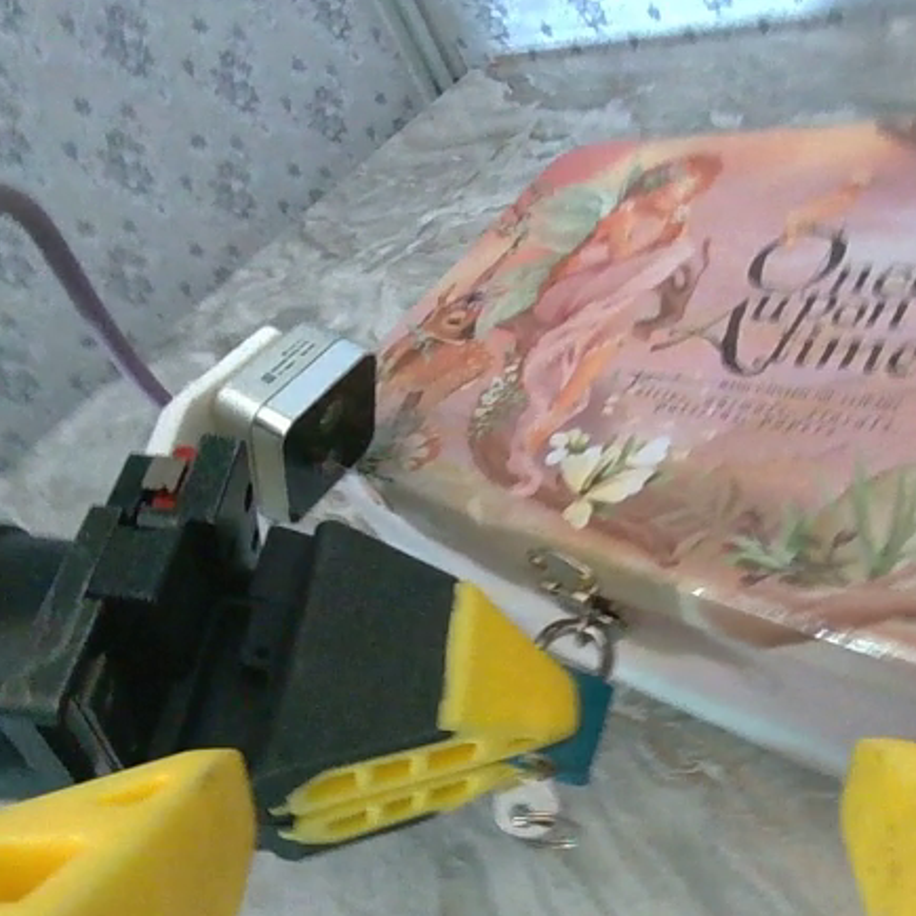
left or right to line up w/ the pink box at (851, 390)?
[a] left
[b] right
b

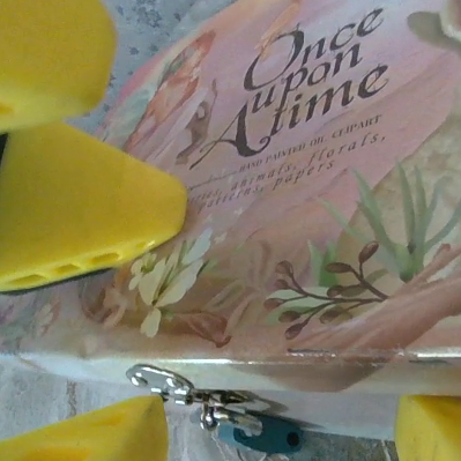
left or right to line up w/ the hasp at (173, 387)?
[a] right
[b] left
b

